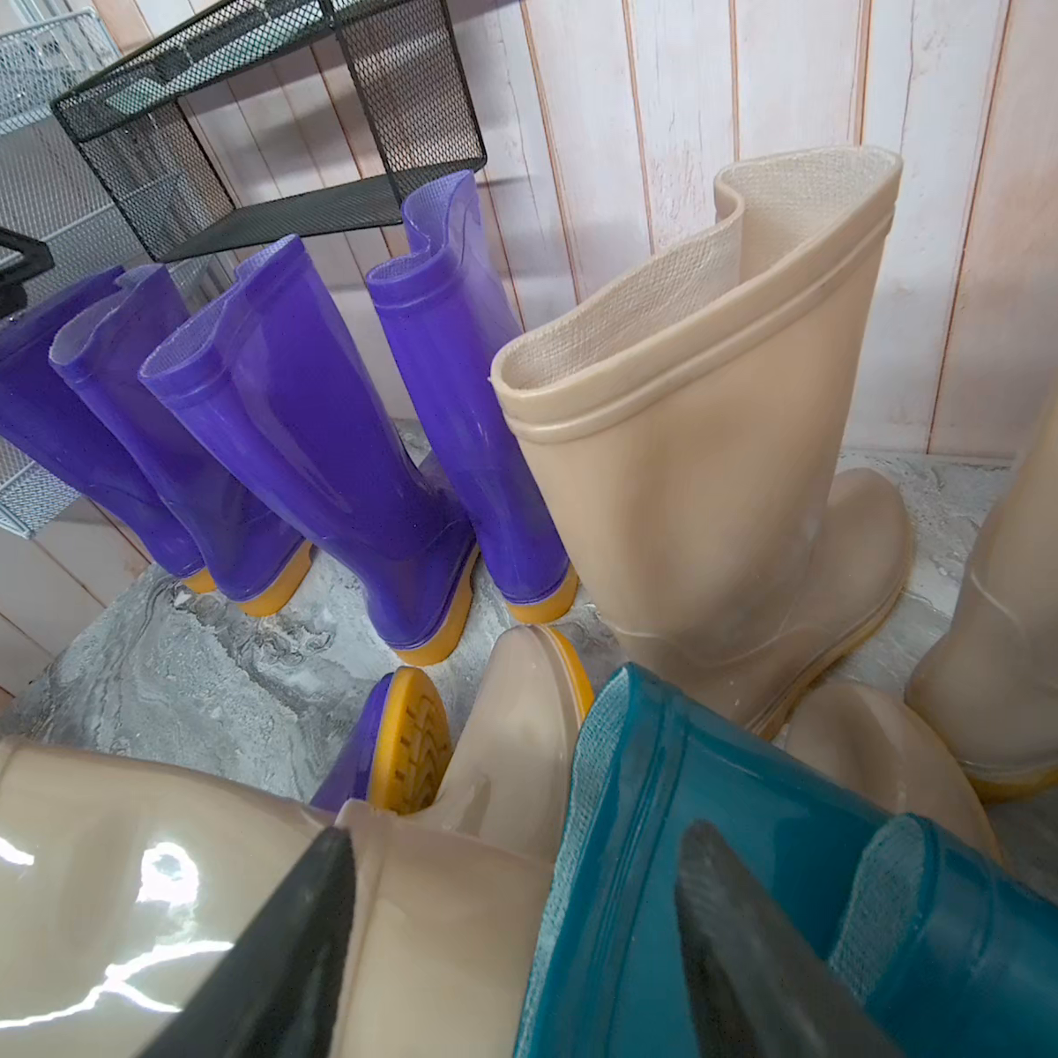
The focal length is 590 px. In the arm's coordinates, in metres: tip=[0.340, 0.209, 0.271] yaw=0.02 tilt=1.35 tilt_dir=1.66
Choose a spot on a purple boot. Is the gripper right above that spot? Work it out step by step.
Purple boot: pixel (439, 295)
Going straight down, the gripper lands at: (629, 1011)
Error right in the image ~ -0.040 m
Error up in the image ~ 0.240 m
Image right, in the arm's axes = (cos(yaw), sin(yaw)) = (cos(0.02), sin(0.02)) = (1.000, 0.020)
Image up, in the arm's axes = (-sin(yaw), cos(yaw)) = (-0.020, 1.000)
Move = error right * image right + error up * image up = -0.040 * (1.000, 0.020) + 0.240 * (-0.020, 1.000) = (-0.045, 0.239) m
Target = tip + move = (0.340, 0.209) + (-0.045, 0.239) = (0.295, 0.448) m
Distance to move = sqrt((-0.045)**2 + 0.239**2) = 0.243 m
Lined up (within 0.02 m)? 0.243 >= 0.02, so no
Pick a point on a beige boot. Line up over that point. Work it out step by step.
Beige boot: pixel (674, 398)
Going straight down, the gripper lands at: (629, 1011)
Error right in the image ~ 0.046 m
Error up in the image ~ 0.121 m
Image right, in the arm's axes = (cos(yaw), sin(yaw)) = (cos(0.02), sin(0.02)) = (1.000, 0.020)
Image up, in the arm's axes = (-sin(yaw), cos(yaw)) = (-0.020, 1.000)
Move = error right * image right + error up * image up = 0.046 * (1.000, 0.020) + 0.121 * (-0.020, 1.000) = (0.044, 0.122) m
Target = tip + move = (0.340, 0.209) + (0.044, 0.122) = (0.384, 0.331) m
Distance to move = sqrt(0.044**2 + 0.122**2) = 0.130 m
Lined up before the move (within 0.02 m)? 0.130 >= 0.02, so no
